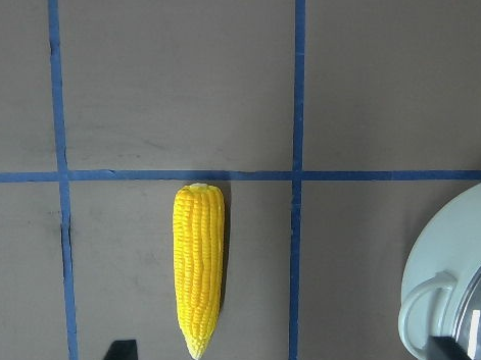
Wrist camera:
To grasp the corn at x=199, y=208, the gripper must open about 4.6 cm.
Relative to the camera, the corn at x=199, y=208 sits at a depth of 44.2 cm.
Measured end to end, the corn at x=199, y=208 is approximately 18.4 cm.
